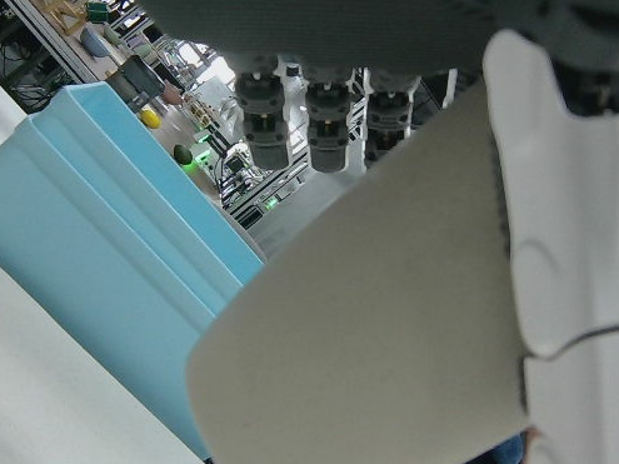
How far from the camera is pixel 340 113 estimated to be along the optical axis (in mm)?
194

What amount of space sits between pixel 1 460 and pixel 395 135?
0.262 meters

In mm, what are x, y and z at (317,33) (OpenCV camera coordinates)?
(1, -30, 85)

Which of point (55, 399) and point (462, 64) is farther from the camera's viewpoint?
point (55, 399)

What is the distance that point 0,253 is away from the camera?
0.431m

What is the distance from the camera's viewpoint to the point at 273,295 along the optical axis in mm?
113

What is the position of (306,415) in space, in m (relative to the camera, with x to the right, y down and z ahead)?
(0.000, 0.035, 0.112)

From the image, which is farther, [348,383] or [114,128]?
[114,128]

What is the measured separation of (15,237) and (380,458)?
39.4 cm

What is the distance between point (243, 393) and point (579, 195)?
74mm

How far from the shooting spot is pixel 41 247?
435mm

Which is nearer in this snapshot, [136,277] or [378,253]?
[378,253]

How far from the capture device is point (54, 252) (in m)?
0.438

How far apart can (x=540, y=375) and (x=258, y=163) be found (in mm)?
146

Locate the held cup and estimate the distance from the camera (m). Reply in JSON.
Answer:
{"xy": [400, 340], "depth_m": 0.104}

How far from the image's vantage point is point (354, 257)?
0.105 metres

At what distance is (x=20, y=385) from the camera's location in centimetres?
35.5

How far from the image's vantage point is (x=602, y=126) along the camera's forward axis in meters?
0.070

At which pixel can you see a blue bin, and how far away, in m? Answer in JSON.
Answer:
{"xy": [88, 226], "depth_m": 0.437}
